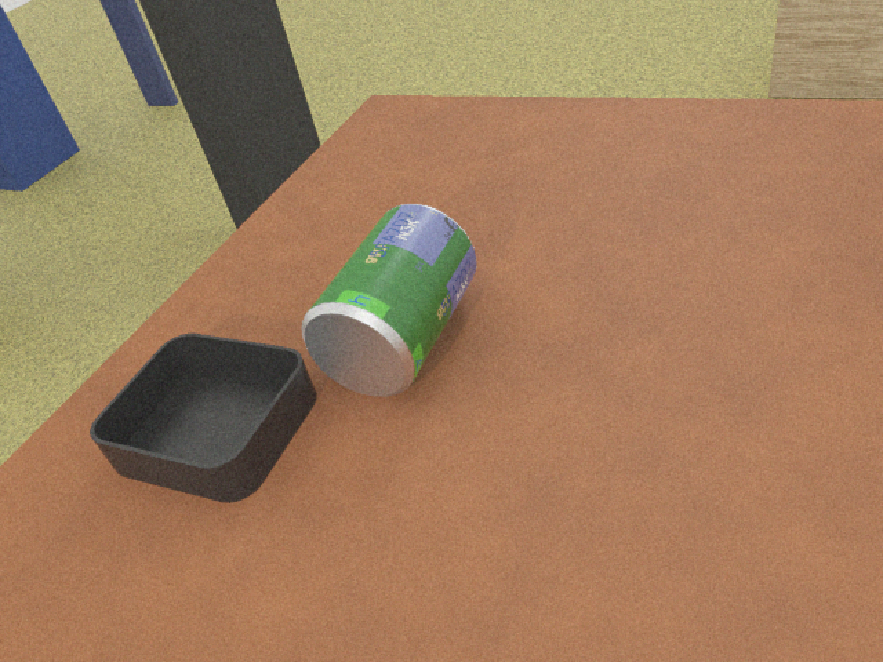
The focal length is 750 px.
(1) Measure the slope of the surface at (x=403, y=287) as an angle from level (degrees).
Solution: 40°
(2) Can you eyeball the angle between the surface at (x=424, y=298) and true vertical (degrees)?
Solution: 28°
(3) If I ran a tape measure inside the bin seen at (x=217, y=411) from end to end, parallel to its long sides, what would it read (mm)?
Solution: 103 millimetres
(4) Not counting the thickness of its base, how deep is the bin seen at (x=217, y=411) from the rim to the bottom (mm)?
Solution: 29 millimetres
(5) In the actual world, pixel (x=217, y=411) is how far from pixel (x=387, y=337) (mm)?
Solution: 136 millimetres
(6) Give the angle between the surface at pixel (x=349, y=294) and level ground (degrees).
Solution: 1°
